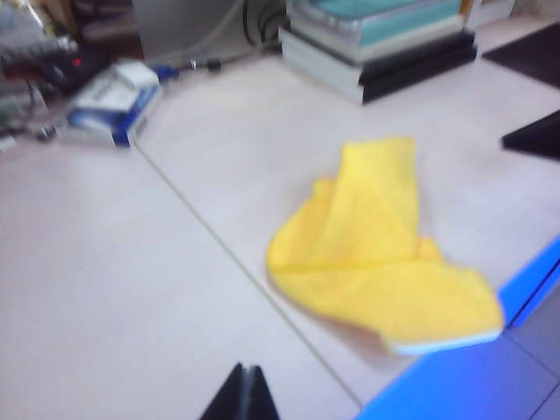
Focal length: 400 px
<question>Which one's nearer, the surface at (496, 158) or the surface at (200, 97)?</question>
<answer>surface at (496, 158)</answer>
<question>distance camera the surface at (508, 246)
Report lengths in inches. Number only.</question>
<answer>16.6</answer>
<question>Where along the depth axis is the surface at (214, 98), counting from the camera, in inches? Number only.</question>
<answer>25.0</answer>
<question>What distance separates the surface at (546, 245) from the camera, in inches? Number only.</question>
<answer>16.6</answer>
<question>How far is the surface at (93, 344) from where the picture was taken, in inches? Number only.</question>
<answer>13.3</answer>
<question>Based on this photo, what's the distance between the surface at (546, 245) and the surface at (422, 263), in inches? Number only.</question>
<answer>6.6</answer>
